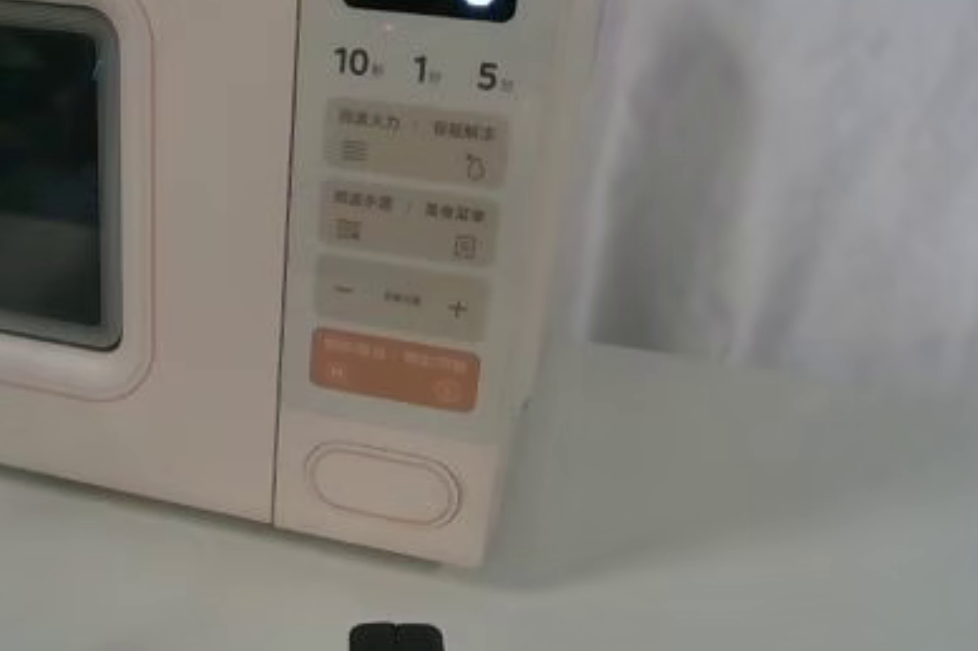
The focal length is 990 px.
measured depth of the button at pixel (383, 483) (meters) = 0.361
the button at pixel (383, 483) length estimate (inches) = 2.2
